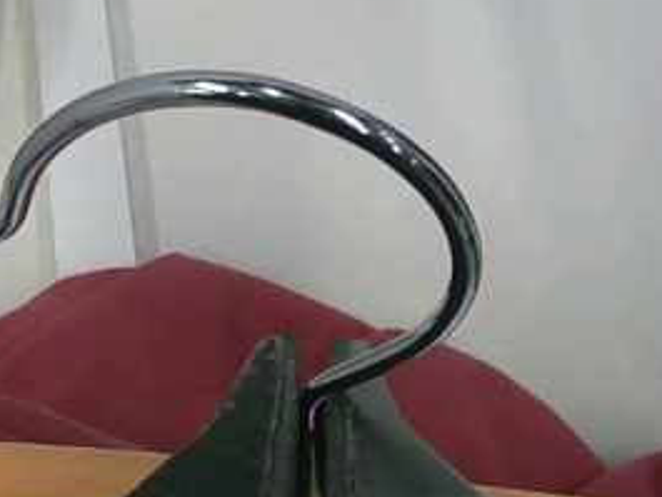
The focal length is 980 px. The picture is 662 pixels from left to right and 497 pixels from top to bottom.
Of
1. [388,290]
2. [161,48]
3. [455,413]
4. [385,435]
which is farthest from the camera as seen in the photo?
[161,48]

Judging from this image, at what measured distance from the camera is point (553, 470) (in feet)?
1.112

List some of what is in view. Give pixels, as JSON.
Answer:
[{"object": "grey metal hook", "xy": [246, 103]}]

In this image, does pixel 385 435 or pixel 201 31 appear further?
pixel 201 31

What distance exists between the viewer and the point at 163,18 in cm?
41.8

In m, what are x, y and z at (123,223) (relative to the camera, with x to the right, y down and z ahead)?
(-0.077, -0.009, 0.362)

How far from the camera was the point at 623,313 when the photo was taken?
39.8 cm

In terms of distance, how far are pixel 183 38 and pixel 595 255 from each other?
0.643ft

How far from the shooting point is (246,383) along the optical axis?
0.408ft

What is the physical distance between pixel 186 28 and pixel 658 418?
0.251 metres

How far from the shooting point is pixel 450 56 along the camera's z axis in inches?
16.99

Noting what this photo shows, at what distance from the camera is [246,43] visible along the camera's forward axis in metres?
0.419

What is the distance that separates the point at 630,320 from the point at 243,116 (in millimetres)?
179

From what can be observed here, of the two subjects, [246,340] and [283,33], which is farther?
[283,33]

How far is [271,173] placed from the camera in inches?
15.70

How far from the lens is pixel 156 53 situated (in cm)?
41.2

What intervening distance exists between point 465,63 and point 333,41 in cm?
5.9

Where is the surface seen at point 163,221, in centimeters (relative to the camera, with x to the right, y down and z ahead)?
(-6.6, -1.1, 38.4)
